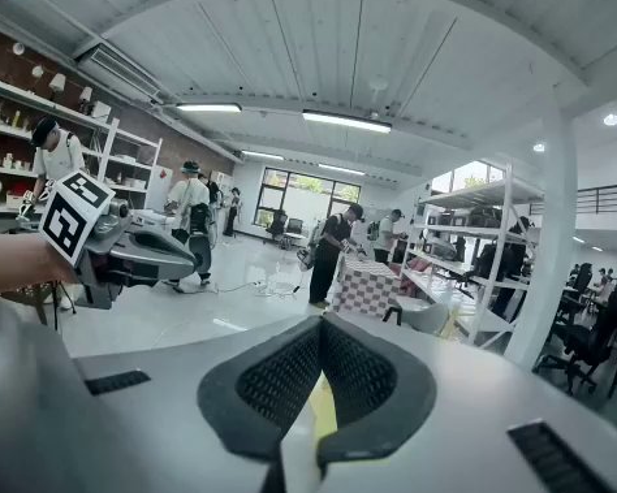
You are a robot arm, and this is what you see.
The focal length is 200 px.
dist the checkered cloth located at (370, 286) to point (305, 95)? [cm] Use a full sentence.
The real-world distance between the checkered cloth located at (370, 286) and point (305, 95) is approximately 270.9 cm.

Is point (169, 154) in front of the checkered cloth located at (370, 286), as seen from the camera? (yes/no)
no

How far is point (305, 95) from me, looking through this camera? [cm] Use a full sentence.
From where the picture was taken, point (305, 95) is about 232.6 cm away.

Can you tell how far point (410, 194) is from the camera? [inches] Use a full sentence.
Point (410, 194) lies at roughly 200.5 in from the camera.

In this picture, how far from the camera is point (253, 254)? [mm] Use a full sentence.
Measured from the camera, point (253, 254) is 4701 mm away.

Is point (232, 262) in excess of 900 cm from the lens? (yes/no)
no

